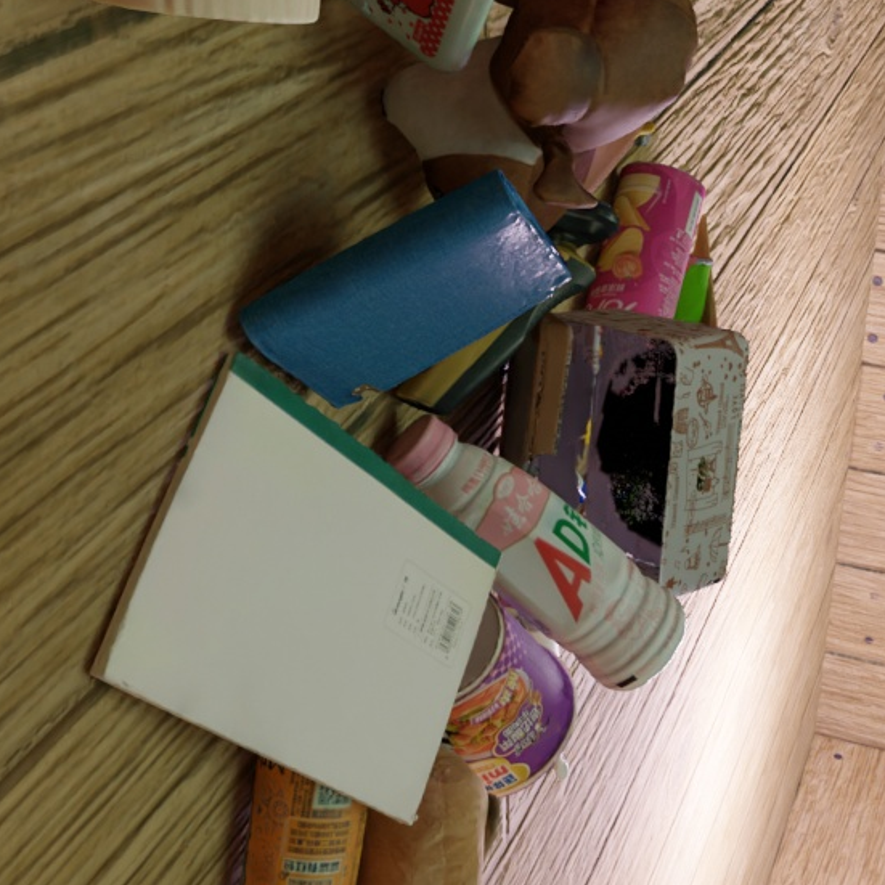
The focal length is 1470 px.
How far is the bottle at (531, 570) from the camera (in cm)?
83.7
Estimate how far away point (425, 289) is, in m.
0.651
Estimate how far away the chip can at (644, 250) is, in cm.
111.3
